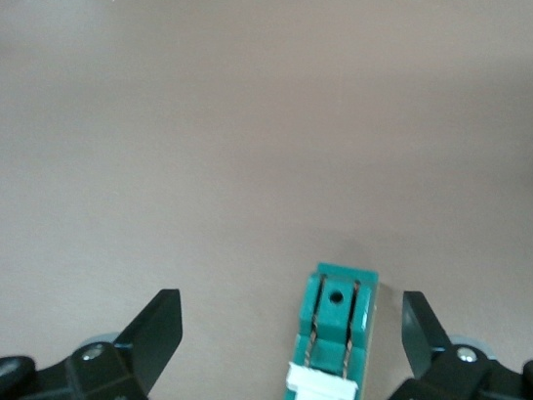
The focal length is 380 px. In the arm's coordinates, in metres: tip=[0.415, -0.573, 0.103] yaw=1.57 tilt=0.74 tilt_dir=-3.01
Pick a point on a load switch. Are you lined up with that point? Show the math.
Load switch: pixel (332, 341)
Spot straight below the gripper: (316, 350)
Gap right in the picture ≈ 0.010 m
Gap up in the picture ≈ 0.004 m
Picture right, in the arm's axes = (cos(yaw), sin(yaw)) = (cos(1.57), sin(1.57)) = (0.001, 1.000)
Picture up, in the arm's axes = (-sin(yaw), cos(yaw)) = (-1.000, 0.001)
Move = gap right * picture right + gap up * picture up = 0.010 * (0.001, 1.000) + 0.004 * (-1.000, 0.001) = (-0.004, 0.010) m
Target = tip + move = (0.415, -0.573) + (-0.004, 0.010) = (0.411, -0.563) m
Length of the move = sqrt((-0.004)^2 + 0.010^2) = 0.011 m
Lined up (within 0.02 m)? 0.011 < 0.02, so yes
